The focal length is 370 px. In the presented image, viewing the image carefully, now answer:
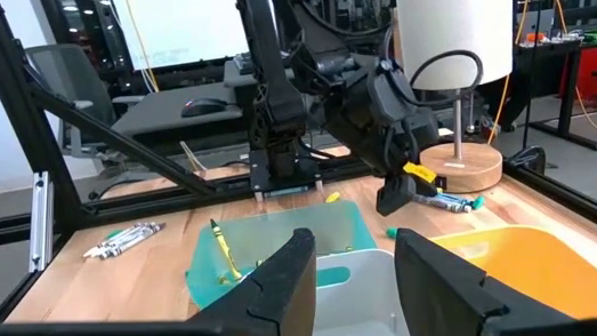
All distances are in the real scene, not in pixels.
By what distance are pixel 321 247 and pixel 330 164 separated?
0.904 ft

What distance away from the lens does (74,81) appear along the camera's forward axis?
2.531 meters

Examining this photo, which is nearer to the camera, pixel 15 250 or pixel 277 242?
pixel 277 242

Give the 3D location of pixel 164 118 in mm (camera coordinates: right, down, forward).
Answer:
(-367, -137, 1057)

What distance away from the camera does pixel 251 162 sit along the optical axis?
0.702 metres

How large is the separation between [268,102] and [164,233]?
0.851 ft

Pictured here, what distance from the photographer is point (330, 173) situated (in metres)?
0.676

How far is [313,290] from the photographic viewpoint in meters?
0.089

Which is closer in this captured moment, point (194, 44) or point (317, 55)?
point (317, 55)

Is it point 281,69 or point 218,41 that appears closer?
point 281,69

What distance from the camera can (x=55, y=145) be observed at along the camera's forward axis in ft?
1.951

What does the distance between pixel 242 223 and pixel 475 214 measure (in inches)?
12.69

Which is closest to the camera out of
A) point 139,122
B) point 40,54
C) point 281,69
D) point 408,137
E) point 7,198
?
point 408,137

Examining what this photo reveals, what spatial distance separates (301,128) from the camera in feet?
2.066

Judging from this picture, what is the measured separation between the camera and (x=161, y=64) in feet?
9.353

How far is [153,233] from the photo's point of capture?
0.587m

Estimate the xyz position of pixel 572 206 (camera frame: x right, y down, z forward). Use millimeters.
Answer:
(374, 52, 475)

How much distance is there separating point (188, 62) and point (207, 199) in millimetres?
2487

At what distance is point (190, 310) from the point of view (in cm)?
41.0

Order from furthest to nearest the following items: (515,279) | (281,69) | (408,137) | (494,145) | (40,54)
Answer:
(494,145) → (40,54) → (281,69) → (408,137) → (515,279)

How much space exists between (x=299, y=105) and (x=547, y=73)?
11.788 ft

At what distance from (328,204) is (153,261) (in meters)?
0.255

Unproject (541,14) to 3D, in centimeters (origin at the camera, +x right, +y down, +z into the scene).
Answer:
(166.4, -105.3, 243.3)
